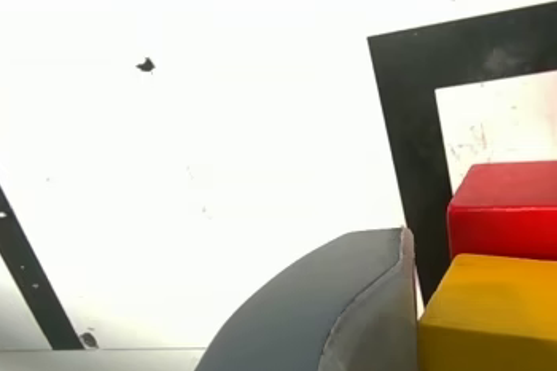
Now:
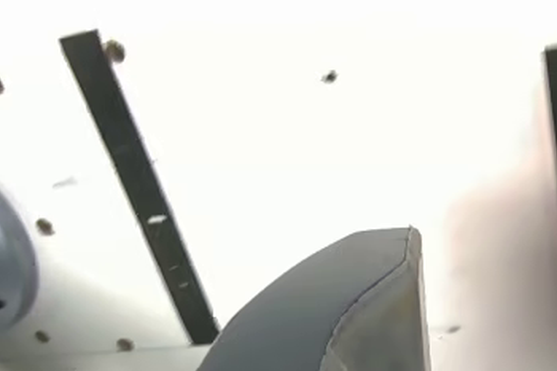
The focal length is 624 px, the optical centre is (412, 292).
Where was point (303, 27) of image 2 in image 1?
[113, 10]
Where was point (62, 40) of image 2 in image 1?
out of view
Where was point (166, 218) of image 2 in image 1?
[7, 215]
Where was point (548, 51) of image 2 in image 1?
[371, 39]
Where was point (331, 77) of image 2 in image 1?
[146, 66]
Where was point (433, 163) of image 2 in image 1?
[266, 166]
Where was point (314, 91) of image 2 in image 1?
[134, 82]
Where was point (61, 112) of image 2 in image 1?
out of view
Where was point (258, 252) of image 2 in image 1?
[103, 255]
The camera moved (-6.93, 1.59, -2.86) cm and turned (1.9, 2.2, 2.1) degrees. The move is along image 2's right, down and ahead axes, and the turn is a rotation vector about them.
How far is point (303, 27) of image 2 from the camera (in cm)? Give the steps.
Match in image 1: (113, 10)
Lens distortion: small
With the camera's turn undone = (113, 10) rotated by (-1.9, -2.2, -2.1) degrees = (78, 41)
Parallax in x = 78 - 303 = -225 px
Pixels from centre = 78 - 412 = -334 px
Depth = (focal length * move right - pixels from centre * move ahead) / parallax = (624 * (-6.93) - (-334) * (-2.86)) / (-225) = (-4324.32 - 955.24) / (-225) = -5279.56 / (-225) = 23.5 cm
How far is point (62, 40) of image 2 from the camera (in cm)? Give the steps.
Match in image 1: out of view, so can't triangulate
Depth by eye ≈ 25.3 cm
